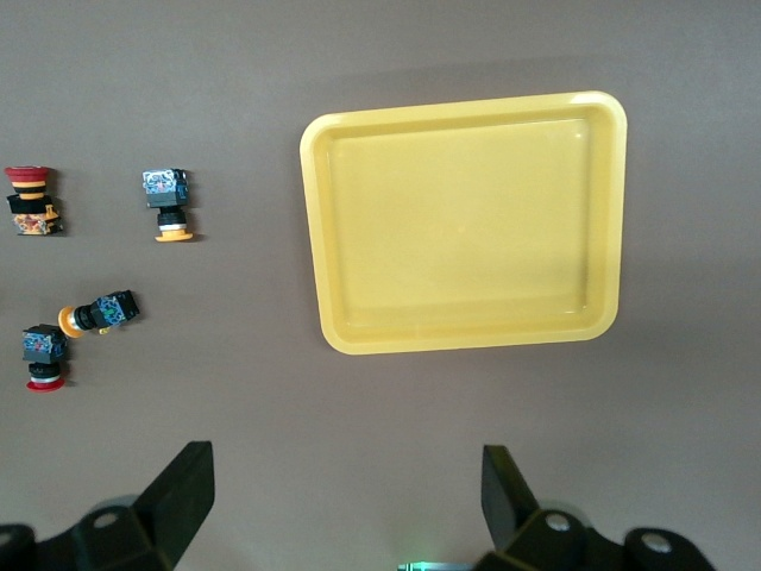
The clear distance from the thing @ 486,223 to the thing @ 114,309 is 21.9 centimetres.
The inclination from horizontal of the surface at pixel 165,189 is 7 deg.
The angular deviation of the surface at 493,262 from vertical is 90 deg.
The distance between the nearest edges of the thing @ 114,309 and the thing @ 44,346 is 1.1 centimetres.
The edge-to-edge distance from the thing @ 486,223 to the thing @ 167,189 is 13.4 centimetres.
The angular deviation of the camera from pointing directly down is 15 deg.
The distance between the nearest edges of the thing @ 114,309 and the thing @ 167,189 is 8.0 centimetres.
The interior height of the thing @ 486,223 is 2.9 centimetres.
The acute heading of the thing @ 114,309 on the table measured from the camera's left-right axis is 18 deg.
